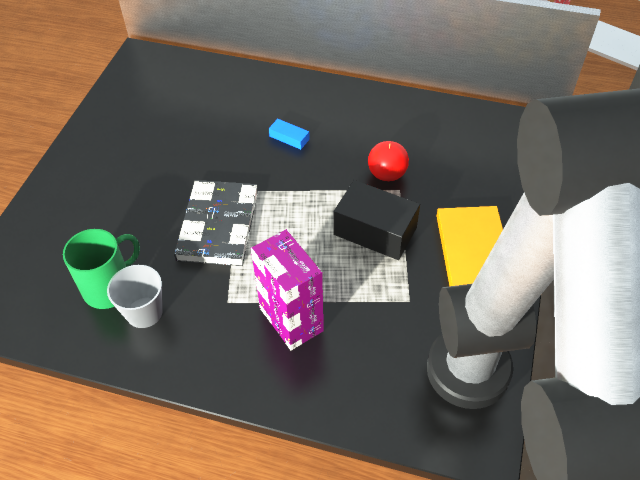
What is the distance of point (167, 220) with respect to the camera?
133.1cm

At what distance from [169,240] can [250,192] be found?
0.570 ft

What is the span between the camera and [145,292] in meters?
1.215

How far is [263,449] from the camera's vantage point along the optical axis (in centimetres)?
188.7

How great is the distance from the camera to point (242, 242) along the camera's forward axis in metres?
1.269

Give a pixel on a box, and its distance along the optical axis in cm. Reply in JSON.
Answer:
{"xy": [289, 288], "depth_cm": 102.8}

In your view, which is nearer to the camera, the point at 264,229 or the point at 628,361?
the point at 628,361

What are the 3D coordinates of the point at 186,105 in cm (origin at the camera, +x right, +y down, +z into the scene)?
(-28.4, -28.6, 152.1)

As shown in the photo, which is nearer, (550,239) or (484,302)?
(550,239)

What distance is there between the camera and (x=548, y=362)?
5.425ft

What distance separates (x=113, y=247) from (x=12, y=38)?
2.159 meters

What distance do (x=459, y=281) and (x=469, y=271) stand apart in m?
0.028

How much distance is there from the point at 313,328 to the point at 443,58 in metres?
0.678

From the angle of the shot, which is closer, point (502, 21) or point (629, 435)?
point (629, 435)

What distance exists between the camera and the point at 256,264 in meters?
1.090

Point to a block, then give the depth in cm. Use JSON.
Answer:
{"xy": [289, 134], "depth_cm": 143.2}

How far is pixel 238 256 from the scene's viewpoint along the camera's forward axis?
1.250 meters

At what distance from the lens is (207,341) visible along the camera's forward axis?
1.175 meters

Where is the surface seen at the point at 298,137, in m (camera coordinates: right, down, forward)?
(-0.043, -0.204, 1.427)
